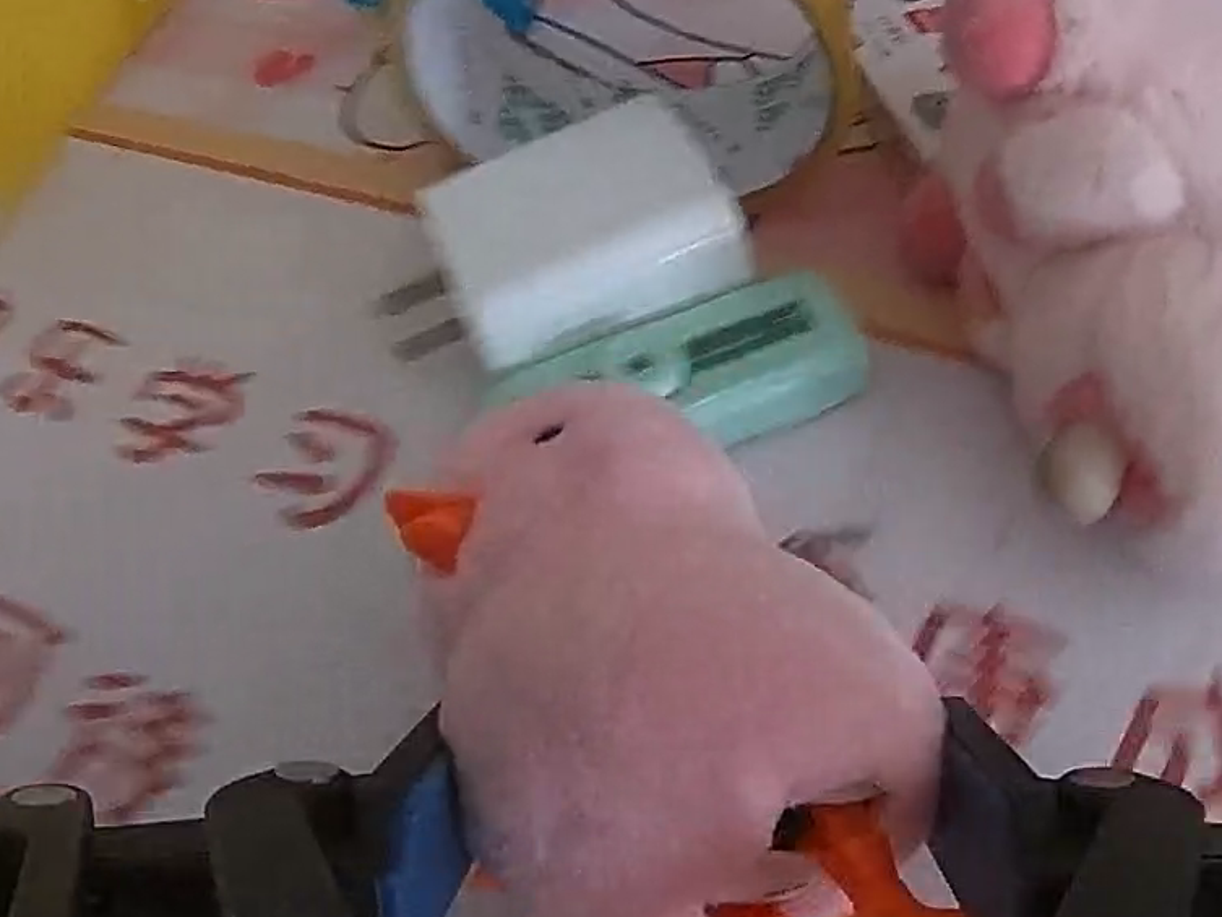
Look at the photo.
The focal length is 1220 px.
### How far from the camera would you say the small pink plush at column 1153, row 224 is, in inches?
The distance between the lens and the small pink plush at column 1153, row 224 is 6.7 inches.

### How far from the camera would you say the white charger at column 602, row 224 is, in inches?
The distance between the lens and the white charger at column 602, row 224 is 8.3 inches.

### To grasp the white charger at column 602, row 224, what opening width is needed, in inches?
From the image, the width of the white charger at column 602, row 224 is estimated at 2.0 inches.

